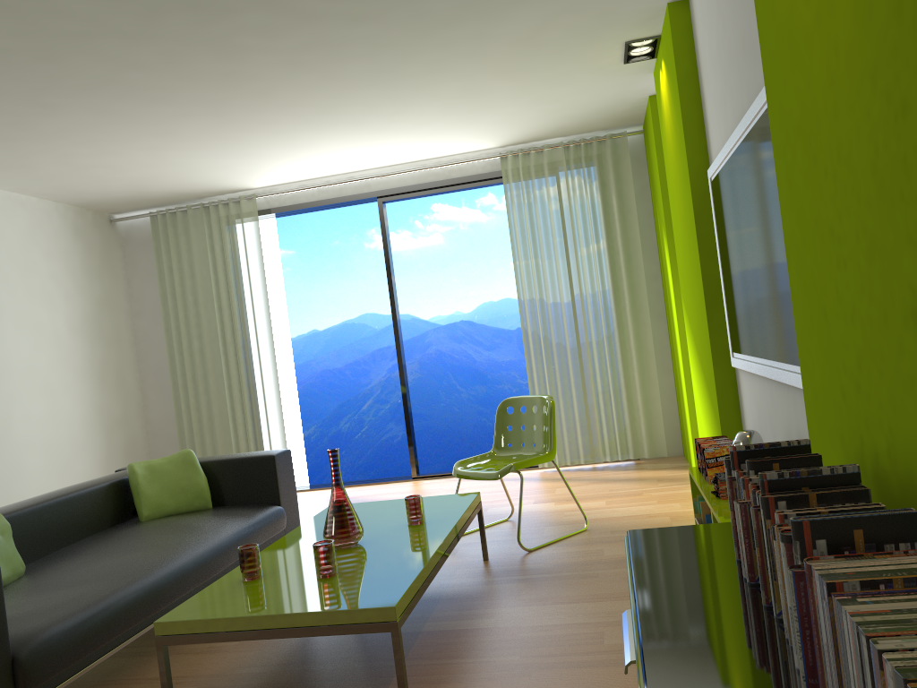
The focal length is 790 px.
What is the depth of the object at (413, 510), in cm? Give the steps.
Opposite edges: (413, 494), (417, 525)
Physical size ≈ 13.8 cm
Apparent size = √((417 - 413)² + (525 - 494)²) = 31 px
Distance = focal length · physical size / apparent size = 790 · 13.8 / 31 = 351.7 cm
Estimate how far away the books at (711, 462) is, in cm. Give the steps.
Opposite edges: (711, 436), (711, 483)
Physical size ≈ 21.0 cm
Apparent size = 483 - 436 = 47 px
Distance = focal length · physical size / apparent size = 790 · 21.0 / 47 = 353.0 cm
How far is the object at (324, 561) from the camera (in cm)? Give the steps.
Opposite edges: (323, 539), (327, 578)
Physical size ≈ 13.9 cm
Apparent size = √((327 - 323)² + (578 - 539)²) = 39 px
Distance = focal length · physical size / apparent size = 790 · 13.9 / 39 = 281.6 cm
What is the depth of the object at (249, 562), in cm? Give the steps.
Opposite edges: (248, 543), (251, 581)
Physical size ≈ 13.9 cm
Apparent size = √((251 - 248)² + (581 - 543)²) = 38 px
Distance = focal length · physical size / apparent size = 790 · 13.9 / 38 = 289.0 cm
